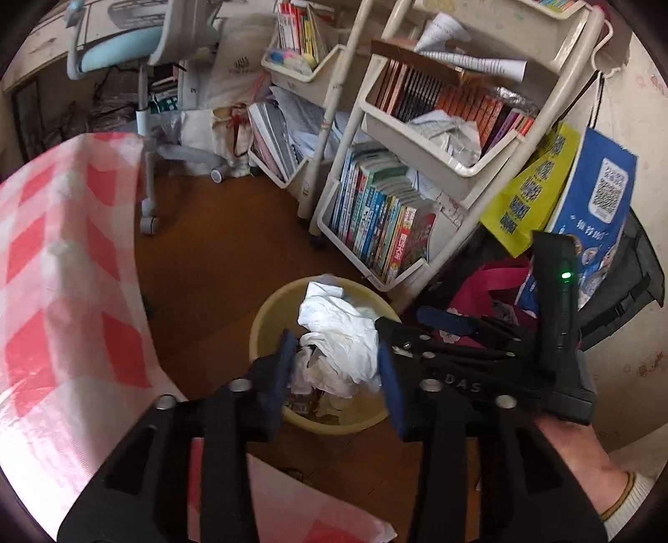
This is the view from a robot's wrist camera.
Let me know the depth of the surface at column 257, row 416. I need it in cm. Leave out the unit. Answer: 6.7
The surface at column 508, row 224 and the surface at column 299, row 125: how much farther off is the second one, in cm? Leave out the unit. Answer: 35.5
Which one is farther, camera-wise: the surface at column 392, row 463 or the surface at column 439, row 448? Answer: surface at column 392, row 463
What is the distance between the surface at column 551, row 262 and the surface at column 439, row 448, measured point to point, in cm? Leave out the unit. Answer: 8.6
From where this photo was taken, how far away is the surface at column 551, row 262, in cm? Leave out the unit. Answer: 7.9
For this image, determine the depth of the surface at column 302, row 247. I need it in cm. Leave out the unit. Answer: 71.1
